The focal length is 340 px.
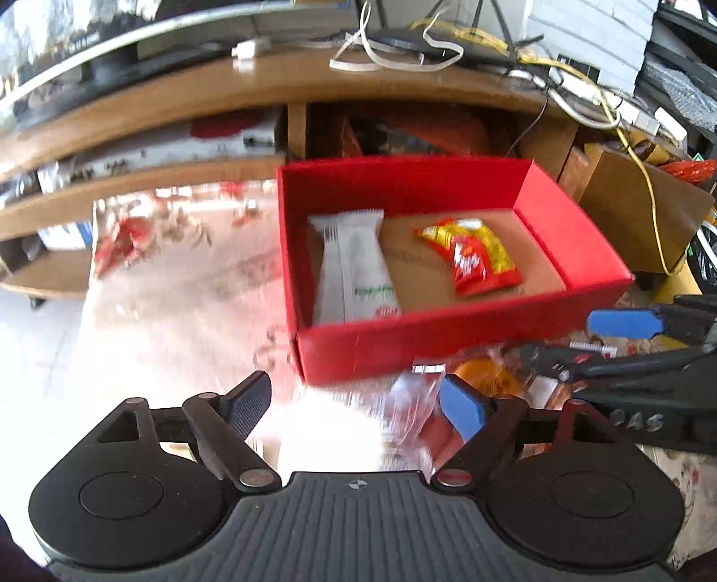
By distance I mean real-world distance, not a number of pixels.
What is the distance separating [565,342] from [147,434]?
0.311m

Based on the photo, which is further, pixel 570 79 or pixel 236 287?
pixel 570 79

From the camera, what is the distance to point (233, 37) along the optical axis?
503 mm

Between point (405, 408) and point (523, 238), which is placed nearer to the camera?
point (405, 408)

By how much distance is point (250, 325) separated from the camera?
256mm

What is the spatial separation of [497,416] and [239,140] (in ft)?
1.250

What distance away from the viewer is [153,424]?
7.5 centimetres

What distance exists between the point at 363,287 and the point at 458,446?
0.139 meters

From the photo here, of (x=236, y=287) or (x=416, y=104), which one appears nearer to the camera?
(x=236, y=287)

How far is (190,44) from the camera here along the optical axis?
18.38 inches

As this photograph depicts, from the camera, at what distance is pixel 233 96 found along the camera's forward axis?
264 millimetres

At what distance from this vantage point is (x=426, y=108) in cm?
42.2

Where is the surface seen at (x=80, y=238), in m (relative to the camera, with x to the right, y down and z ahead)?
(-0.532, -0.121, 0.470)

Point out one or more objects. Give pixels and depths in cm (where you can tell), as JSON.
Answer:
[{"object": "clear-wrapped snack", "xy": [412, 393]}, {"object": "red-and-yellow packet", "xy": [476, 254], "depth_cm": 28.3}, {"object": "white snack packet", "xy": [354, 263], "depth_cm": 27.0}, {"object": "red box", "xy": [447, 332], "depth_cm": 20.2}]

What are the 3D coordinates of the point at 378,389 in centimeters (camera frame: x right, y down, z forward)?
(1.5, 6.1, 23.0)

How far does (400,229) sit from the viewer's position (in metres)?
0.333

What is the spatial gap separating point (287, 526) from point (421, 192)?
0.331 metres

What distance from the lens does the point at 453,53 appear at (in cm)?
36.3
